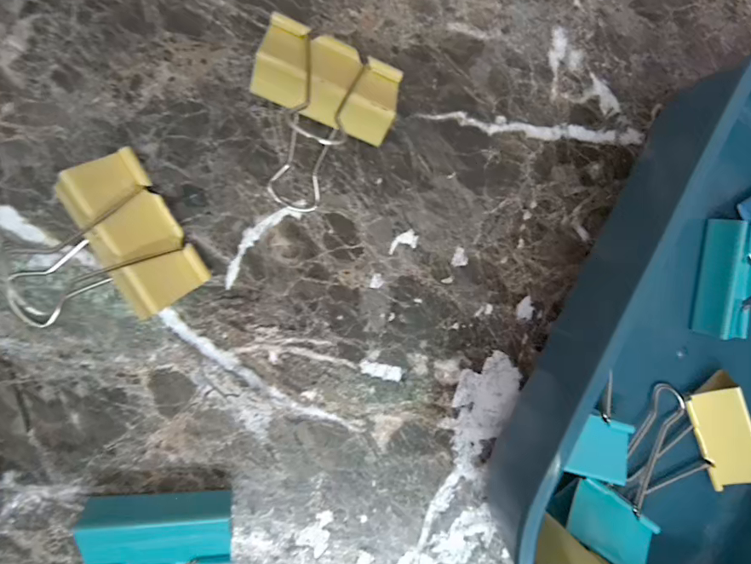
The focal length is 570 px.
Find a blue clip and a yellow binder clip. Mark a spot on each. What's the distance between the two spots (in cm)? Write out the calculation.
Blue clip: at (157, 533), depth ≈ 20.3 cm
Yellow binder clip: at (129, 232), depth ≈ 19.1 cm
Offset across the image ≈ 9.9 cm
Depth offset = 20.3 - 19.1 = 1.2 cm
Distance = sqrt(offset across the image^2 + depth offset^2) = sqrt(9.9^2 + 1.2^2) = 10.0 cm
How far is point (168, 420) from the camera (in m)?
0.216
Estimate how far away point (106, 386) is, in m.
0.209
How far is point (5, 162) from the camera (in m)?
0.192
